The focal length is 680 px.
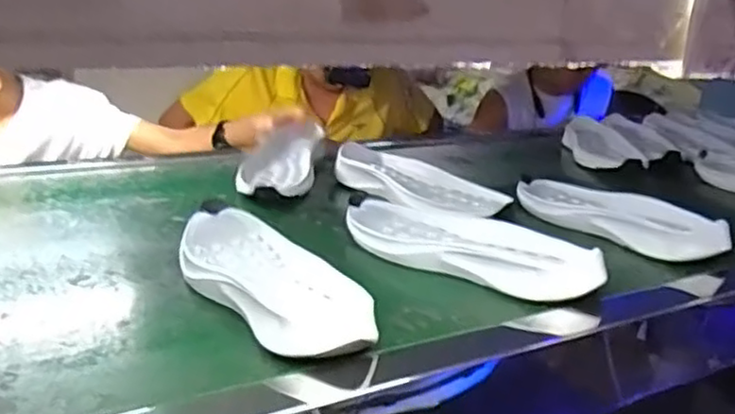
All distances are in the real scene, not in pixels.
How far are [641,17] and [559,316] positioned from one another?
41.0cm

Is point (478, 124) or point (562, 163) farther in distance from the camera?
point (478, 124)

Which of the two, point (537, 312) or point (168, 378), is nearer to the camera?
point (168, 378)

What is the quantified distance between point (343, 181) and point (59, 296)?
450mm

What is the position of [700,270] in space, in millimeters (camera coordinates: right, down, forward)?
(355, 68, 726)

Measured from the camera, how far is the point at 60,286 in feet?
2.025

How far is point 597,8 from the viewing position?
22.8 centimetres

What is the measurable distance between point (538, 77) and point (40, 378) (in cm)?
185.0

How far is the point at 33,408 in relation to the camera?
1.419 ft

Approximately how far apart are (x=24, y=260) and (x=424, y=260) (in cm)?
39.6

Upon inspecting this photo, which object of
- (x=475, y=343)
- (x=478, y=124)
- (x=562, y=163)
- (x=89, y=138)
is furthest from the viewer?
(x=478, y=124)

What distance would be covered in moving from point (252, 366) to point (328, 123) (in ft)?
4.267

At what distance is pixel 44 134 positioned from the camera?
1.454m

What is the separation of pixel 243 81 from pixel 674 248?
125.9 centimetres

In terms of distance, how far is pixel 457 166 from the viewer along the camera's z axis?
47.60 inches

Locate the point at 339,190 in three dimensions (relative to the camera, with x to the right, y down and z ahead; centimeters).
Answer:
(-4.0, -2.4, 98.0)

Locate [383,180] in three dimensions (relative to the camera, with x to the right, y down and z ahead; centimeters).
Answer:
(2.1, -3.7, 92.6)

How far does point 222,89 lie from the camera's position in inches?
69.32

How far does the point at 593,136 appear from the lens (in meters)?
1.250

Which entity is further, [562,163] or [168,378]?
[562,163]

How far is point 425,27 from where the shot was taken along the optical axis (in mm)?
191

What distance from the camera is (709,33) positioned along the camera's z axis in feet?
0.844

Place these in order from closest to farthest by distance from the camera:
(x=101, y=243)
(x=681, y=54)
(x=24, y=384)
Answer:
(x=681, y=54)
(x=24, y=384)
(x=101, y=243)
